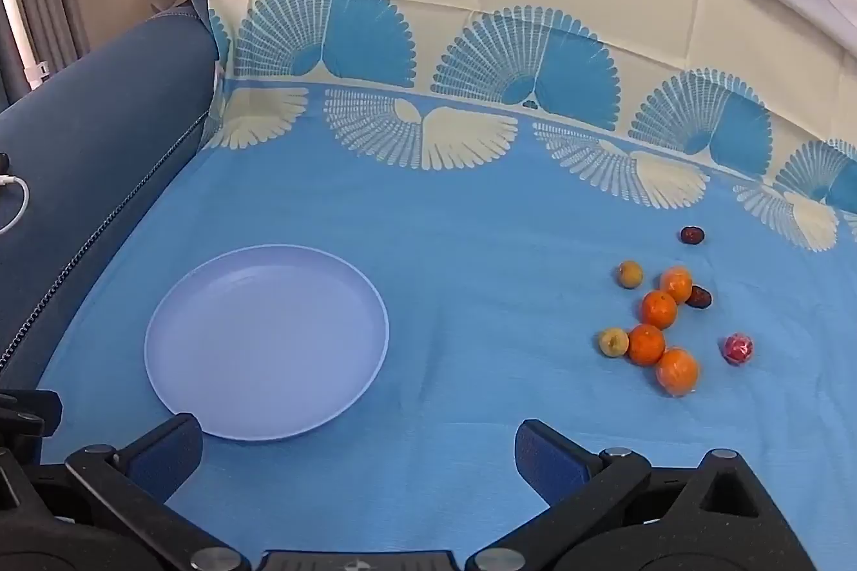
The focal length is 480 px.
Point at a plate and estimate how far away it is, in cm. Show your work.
Location: (267, 340)
Edge pixels: (143, 352), (388, 334)
Size in pixels = √((388 - 143)² + (352 - 334)²) = 246 px
Actual size ≈ 20.1 cm
Distance = focal length × actual size / size in pixels = 480 × 20.1 / 246 = 39.2 cm
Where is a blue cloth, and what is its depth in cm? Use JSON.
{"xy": [461, 211], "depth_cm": 51.8}
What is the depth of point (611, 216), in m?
0.509
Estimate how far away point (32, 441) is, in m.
0.129
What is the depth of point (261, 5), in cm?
58.2
